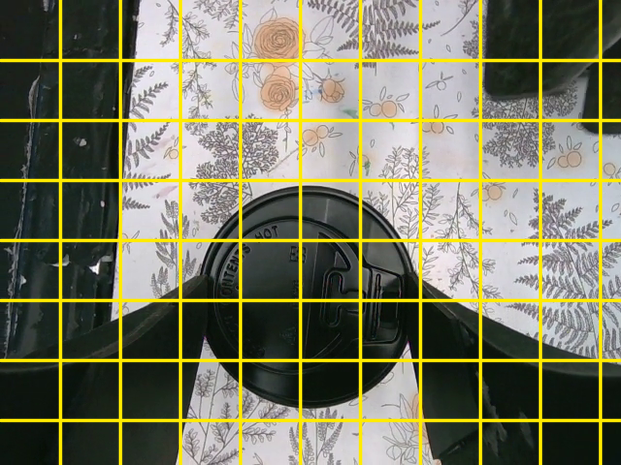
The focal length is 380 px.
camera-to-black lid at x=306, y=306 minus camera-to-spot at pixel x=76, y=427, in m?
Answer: 0.083m
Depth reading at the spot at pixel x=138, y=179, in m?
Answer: 0.284m
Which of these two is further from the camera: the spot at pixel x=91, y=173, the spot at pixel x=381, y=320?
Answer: The spot at pixel x=91, y=173
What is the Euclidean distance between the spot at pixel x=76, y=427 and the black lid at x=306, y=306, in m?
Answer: 0.092m
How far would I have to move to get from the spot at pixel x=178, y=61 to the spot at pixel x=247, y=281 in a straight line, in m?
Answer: 0.224m
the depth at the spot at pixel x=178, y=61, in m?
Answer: 0.292m
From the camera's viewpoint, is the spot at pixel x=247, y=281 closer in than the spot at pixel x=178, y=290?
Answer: No
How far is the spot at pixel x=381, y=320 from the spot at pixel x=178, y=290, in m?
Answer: 0.075m
